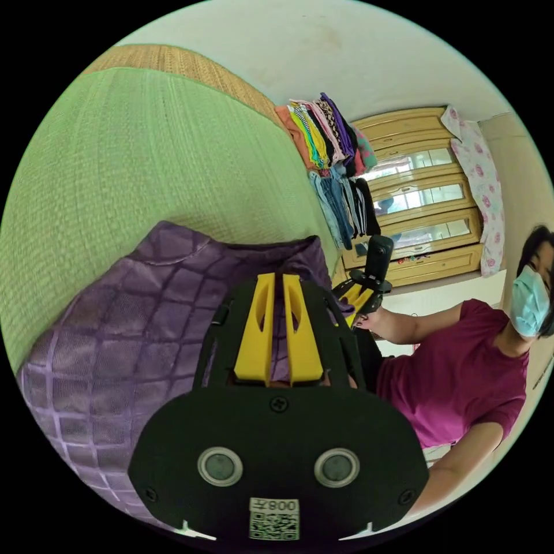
Query: Along the viewing direction, how far away is the spot at pixel <254, 182>? In m, please.
Result: 0.45 m
Query: From this vantage point, how far off is the spot at pixel <224, 229>? In m, please.
Result: 0.33 m
Query: The spot at pixel <408, 272> and the spot at pixel <416, 306>: distance? In m, please.
Result: 0.64 m
